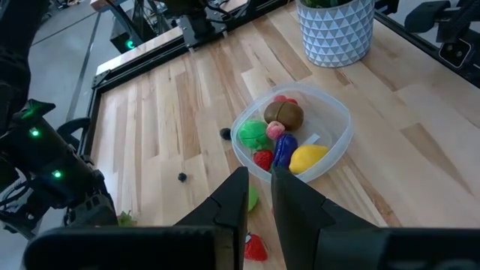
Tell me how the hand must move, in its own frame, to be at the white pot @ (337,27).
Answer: Roughly 5.9 inches to the right, 3.6 inches up and 13.8 inches forward.
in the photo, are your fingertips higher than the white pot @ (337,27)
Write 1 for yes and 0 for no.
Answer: 0.
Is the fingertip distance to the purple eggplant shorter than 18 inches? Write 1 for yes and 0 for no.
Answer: 1
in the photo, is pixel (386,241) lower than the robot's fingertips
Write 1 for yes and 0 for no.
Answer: 1.
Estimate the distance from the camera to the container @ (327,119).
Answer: 16.4 inches or so.
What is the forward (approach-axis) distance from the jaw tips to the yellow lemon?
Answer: 8.1 inches along the approach axis.
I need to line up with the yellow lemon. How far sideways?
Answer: Roughly 3.2 inches to the right for the yellow lemon.
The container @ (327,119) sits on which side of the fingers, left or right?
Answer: Going by the photo, right.
